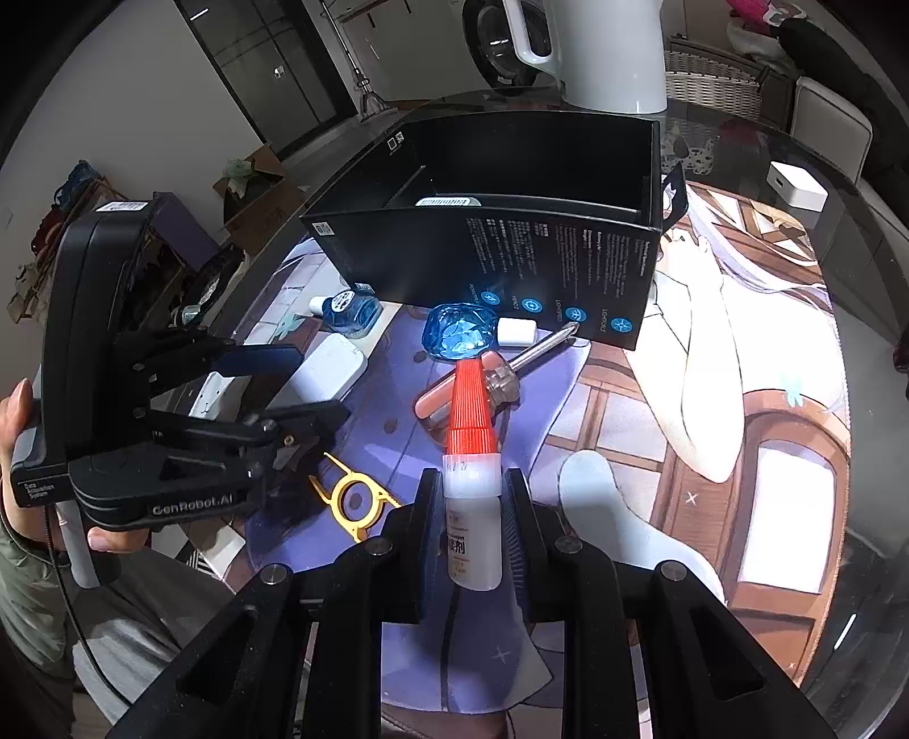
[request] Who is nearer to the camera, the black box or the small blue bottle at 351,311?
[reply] black box
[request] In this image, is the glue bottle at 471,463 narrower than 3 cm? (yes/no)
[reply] Yes.
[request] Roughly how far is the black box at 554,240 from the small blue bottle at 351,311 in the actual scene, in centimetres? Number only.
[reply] 12.5
